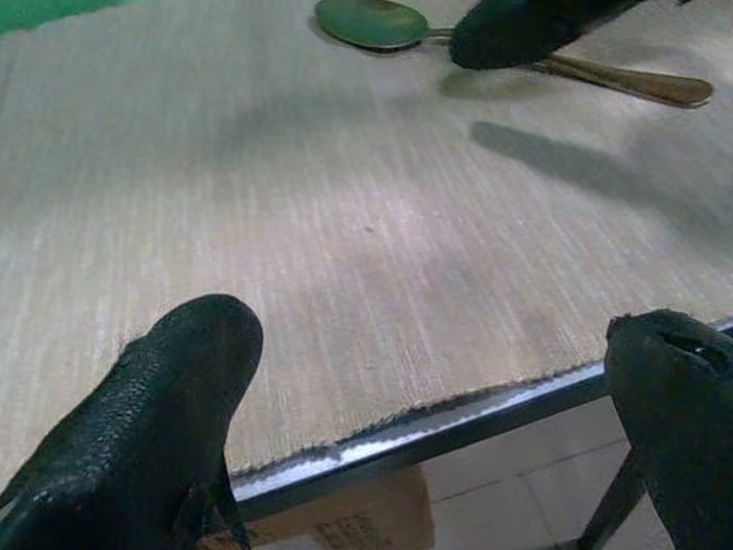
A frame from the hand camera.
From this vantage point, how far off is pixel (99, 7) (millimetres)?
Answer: 353 mm
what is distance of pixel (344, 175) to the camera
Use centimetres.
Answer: 23 cm
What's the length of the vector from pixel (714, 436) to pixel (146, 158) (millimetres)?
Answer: 244 mm
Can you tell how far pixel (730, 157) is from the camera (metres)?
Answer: 0.20 m
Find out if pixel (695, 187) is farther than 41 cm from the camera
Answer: no
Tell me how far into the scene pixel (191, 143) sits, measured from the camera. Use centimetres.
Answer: 25 cm
